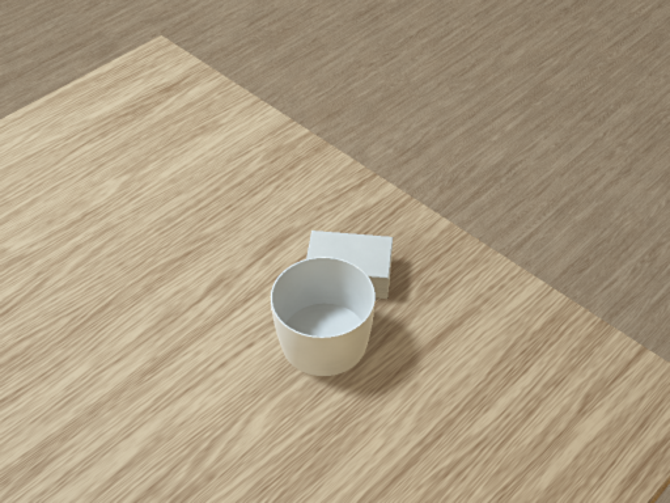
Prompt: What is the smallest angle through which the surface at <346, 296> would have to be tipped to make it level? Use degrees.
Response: 83°

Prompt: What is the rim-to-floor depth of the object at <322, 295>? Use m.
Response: 0.06 metres

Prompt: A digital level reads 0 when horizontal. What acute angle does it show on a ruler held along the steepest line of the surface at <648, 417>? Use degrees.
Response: 0°

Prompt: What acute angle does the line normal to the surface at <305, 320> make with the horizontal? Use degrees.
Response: 90°

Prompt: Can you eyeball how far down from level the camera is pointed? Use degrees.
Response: 48°

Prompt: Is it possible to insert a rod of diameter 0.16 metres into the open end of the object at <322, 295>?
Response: no

